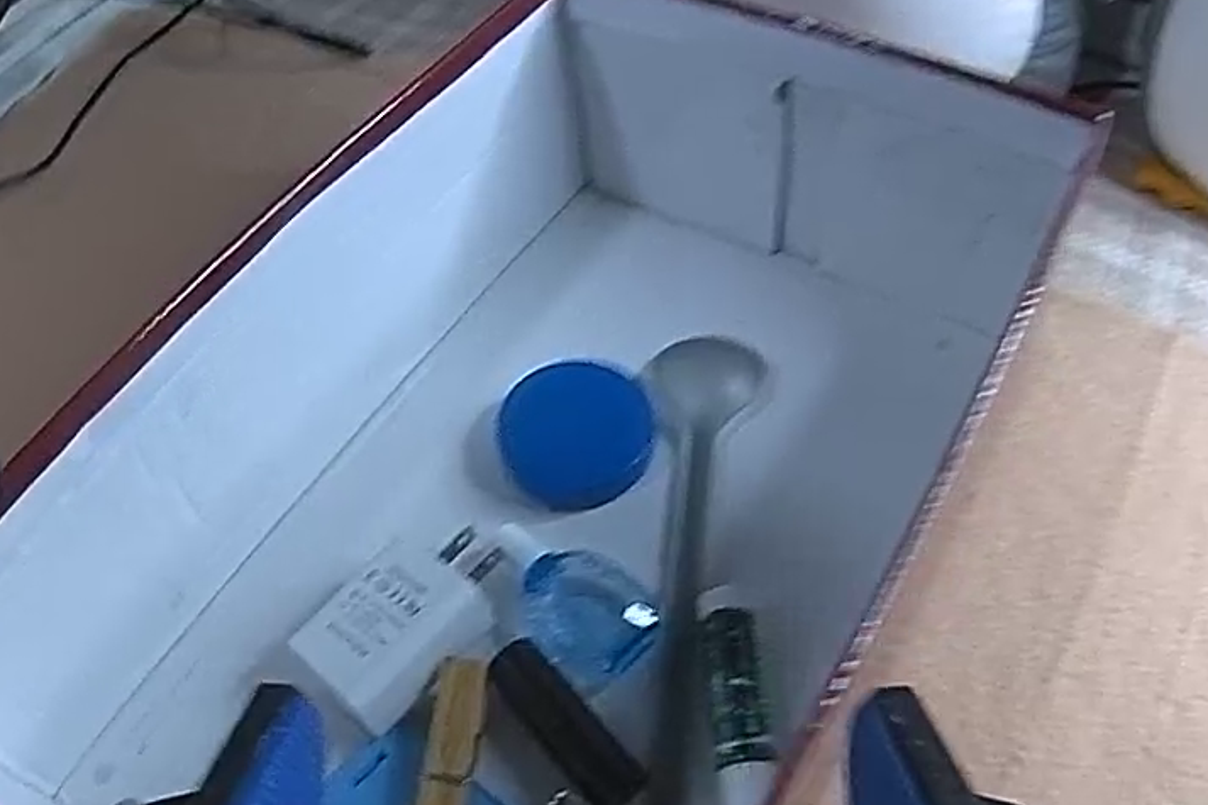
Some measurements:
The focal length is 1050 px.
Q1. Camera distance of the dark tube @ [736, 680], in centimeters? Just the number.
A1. 26

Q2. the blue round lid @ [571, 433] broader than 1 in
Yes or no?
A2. Yes.

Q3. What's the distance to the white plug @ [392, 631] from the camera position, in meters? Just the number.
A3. 0.27

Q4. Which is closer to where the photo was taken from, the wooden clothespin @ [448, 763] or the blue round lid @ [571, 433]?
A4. wooden clothespin

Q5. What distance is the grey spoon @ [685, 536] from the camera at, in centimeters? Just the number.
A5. 31

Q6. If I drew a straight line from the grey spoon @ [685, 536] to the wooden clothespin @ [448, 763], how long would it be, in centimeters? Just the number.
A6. 10

